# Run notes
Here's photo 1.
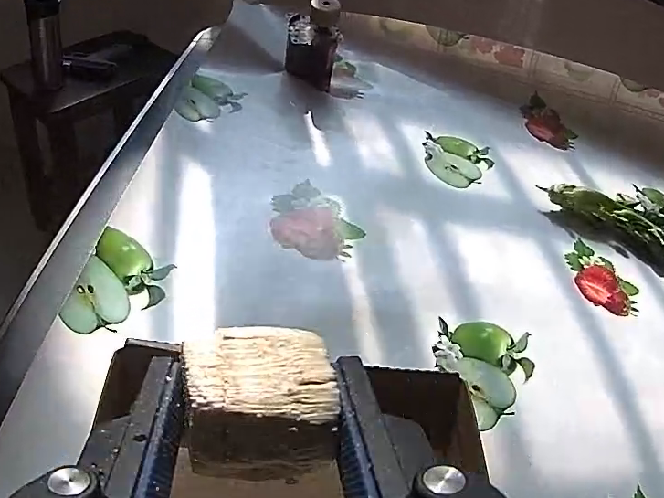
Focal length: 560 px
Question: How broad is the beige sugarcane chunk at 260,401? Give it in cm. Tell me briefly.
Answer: roughly 2.8 cm

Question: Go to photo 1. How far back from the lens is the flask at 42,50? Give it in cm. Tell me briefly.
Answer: Roughly 102.1 cm.

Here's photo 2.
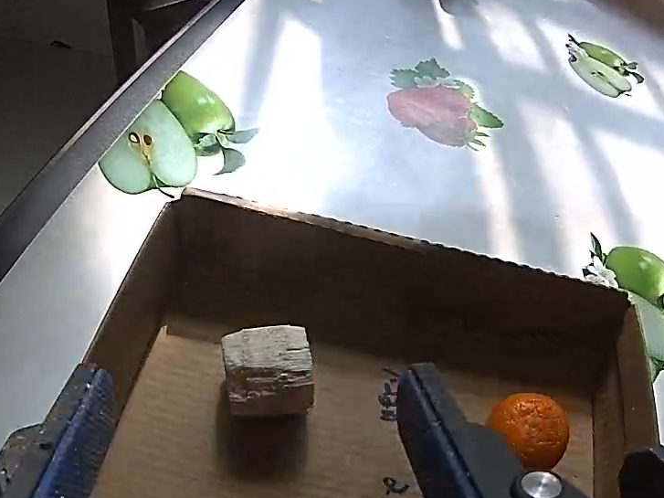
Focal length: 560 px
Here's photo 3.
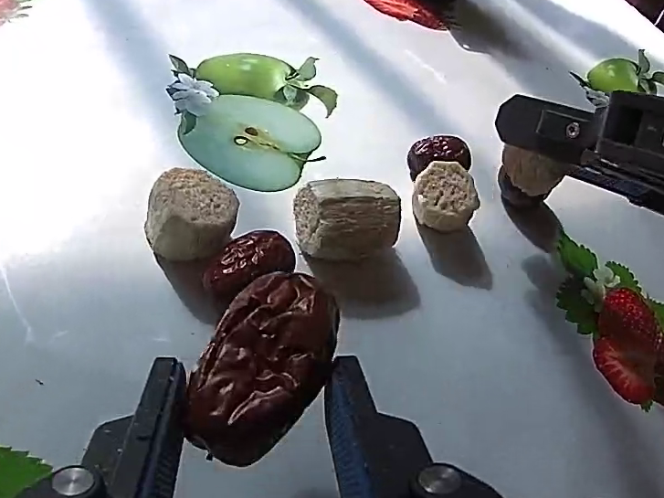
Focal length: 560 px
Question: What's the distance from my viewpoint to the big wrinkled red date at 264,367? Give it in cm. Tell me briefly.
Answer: It's about 11.4 cm away.

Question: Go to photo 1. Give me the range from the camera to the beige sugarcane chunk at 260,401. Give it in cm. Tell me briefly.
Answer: Roughly 10.0 cm from the viewpoint.

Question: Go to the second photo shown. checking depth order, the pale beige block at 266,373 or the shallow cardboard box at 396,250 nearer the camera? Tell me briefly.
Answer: The pale beige block is closer to the camera.

